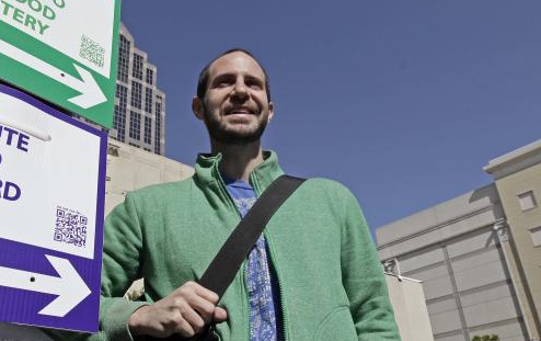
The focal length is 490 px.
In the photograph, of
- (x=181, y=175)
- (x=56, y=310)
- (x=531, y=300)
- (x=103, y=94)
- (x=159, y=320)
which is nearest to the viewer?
(x=56, y=310)

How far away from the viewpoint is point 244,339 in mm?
1514

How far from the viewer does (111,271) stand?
1727 mm

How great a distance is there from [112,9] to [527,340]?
151 feet

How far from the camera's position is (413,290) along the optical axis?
45.2m

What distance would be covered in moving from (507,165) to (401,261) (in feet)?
47.9

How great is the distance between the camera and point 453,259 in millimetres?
48268

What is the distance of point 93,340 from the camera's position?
1467 mm

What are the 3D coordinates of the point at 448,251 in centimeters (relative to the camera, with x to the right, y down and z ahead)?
(1774, 824, 4898)

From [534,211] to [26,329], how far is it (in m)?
47.4

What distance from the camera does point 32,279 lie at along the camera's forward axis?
3.84 ft

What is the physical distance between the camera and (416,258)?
51.7 m

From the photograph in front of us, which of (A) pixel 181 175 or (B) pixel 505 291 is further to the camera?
(A) pixel 181 175

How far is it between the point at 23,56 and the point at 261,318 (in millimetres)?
1120

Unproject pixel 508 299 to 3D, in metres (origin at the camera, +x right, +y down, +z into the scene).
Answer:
(20.65, 11.33, 42.29)

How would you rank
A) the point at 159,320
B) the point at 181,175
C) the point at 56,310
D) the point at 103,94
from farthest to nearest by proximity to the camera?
the point at 181,175 → the point at 103,94 → the point at 159,320 → the point at 56,310

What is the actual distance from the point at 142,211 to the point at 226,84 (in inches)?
26.4

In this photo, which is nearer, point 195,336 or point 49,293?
point 49,293

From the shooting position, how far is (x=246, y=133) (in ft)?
6.81

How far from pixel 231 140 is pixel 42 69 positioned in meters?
0.80

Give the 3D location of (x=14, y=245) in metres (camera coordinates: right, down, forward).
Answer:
(-0.63, 0.18, 1.18)

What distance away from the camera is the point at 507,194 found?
44532 millimetres
